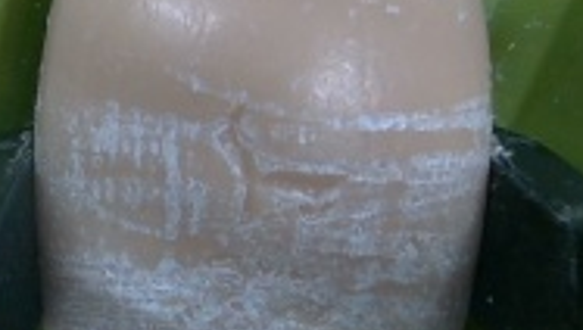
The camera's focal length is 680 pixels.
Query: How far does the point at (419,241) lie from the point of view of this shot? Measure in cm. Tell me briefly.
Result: Roughly 8 cm from the viewpoint.
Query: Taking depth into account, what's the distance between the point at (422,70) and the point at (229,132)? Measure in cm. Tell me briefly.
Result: Just about 2 cm.
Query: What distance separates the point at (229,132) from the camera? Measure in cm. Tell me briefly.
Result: Around 7 cm.
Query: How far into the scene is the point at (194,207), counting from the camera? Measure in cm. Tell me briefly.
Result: 7 cm from the camera.
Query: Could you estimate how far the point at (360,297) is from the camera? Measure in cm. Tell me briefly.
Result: Around 8 cm.
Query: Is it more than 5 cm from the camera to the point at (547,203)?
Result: yes
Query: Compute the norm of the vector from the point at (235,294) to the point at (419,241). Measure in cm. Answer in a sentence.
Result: I'd say 2 cm.
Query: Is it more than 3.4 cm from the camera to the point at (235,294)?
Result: yes
